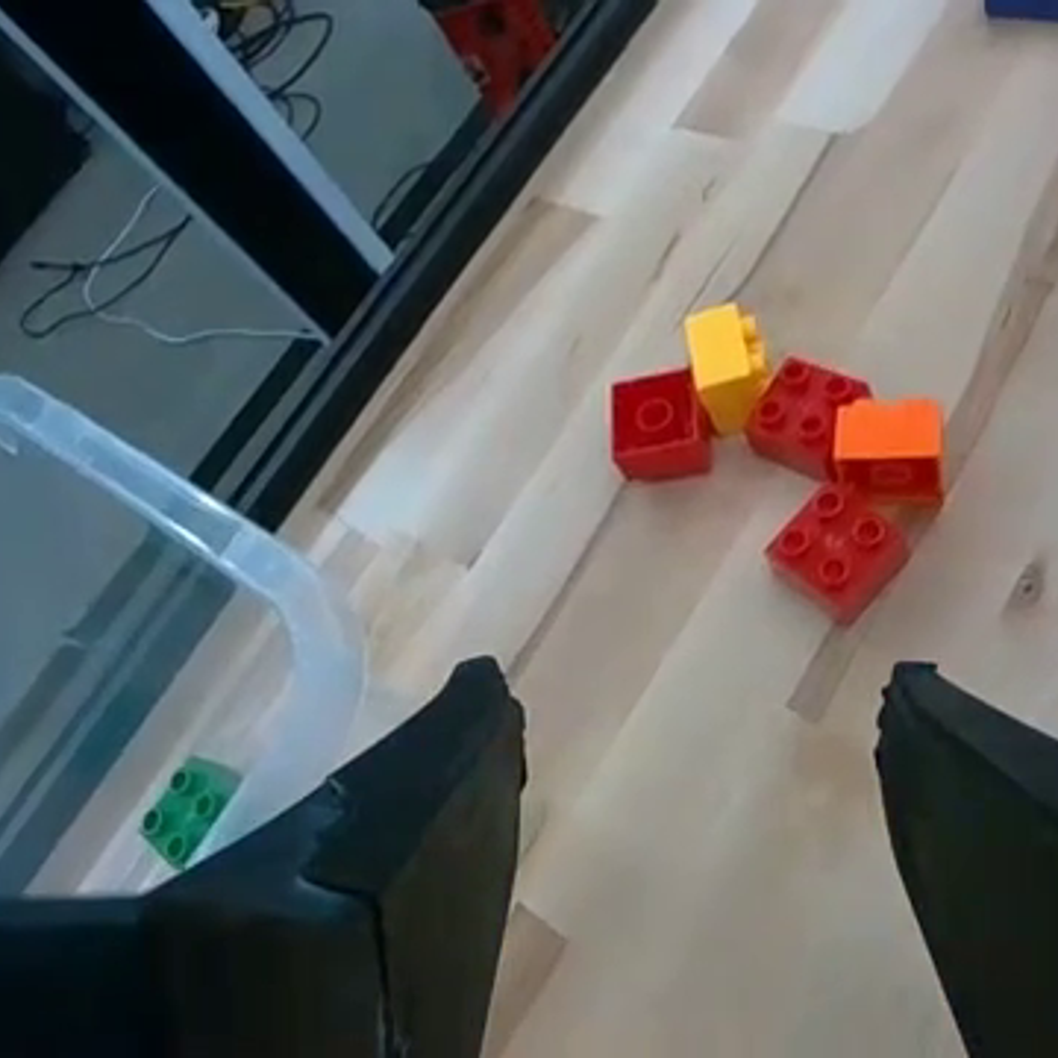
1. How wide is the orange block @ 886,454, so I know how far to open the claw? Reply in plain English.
The span of the orange block @ 886,454 from edge to edge is 3.1 centimeters.
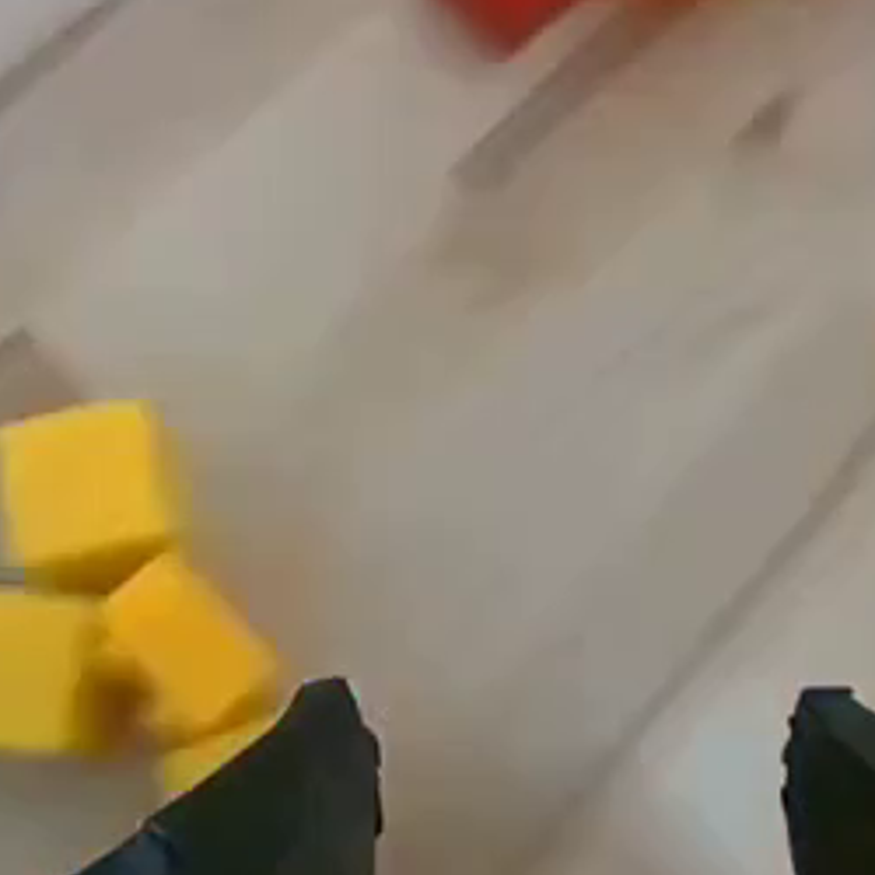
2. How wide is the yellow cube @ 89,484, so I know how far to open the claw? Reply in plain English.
The span of the yellow cube @ 89,484 from edge to edge is 3.4 centimeters.
